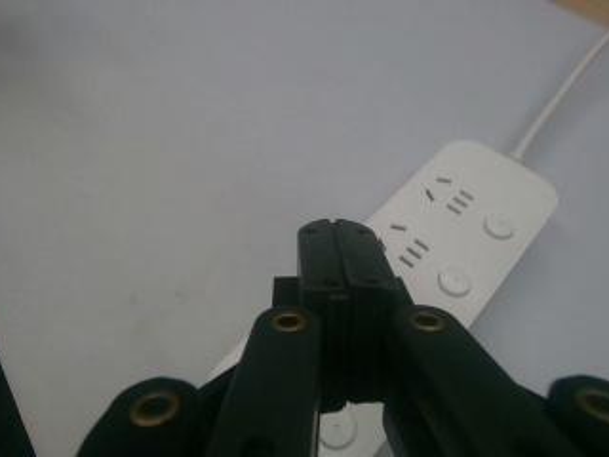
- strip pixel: (x=446, y=254)
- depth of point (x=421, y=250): 7.9 inches
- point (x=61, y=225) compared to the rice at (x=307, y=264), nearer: not visible
